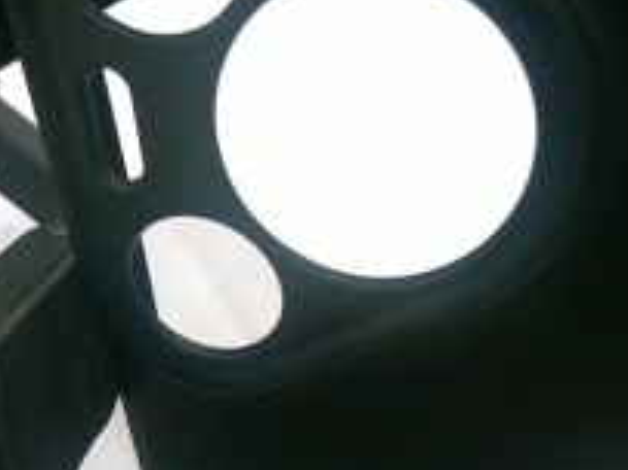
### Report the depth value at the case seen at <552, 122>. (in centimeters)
The depth is 6.8 cm.

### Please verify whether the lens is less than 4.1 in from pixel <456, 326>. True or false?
True

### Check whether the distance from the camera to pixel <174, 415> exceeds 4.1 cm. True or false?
True

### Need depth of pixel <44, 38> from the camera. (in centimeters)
Approximately 7.1 cm.

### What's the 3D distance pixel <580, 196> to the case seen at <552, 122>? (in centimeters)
They're about 0.9 cm apart.

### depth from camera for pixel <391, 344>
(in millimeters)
That's 79 mm.

